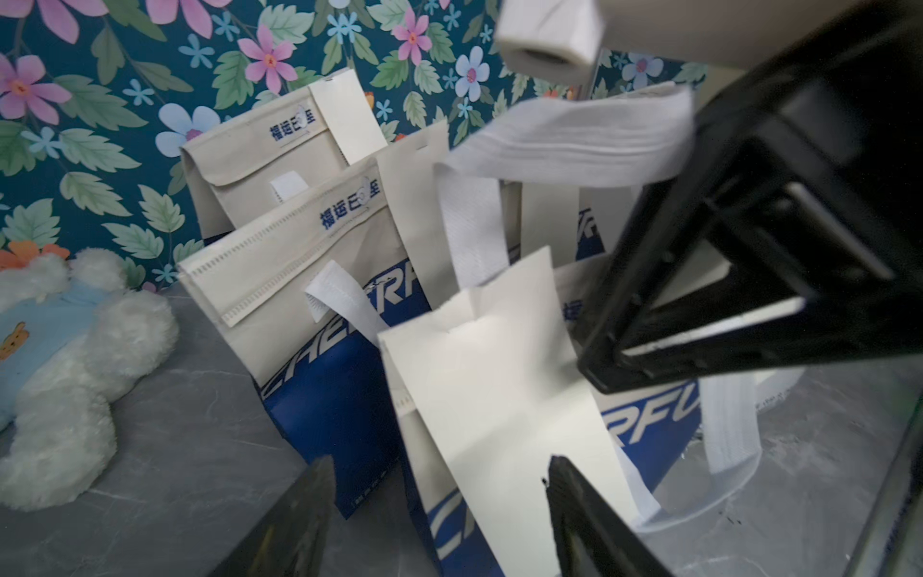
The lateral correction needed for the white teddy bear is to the left.
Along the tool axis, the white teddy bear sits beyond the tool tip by 19.1 cm.
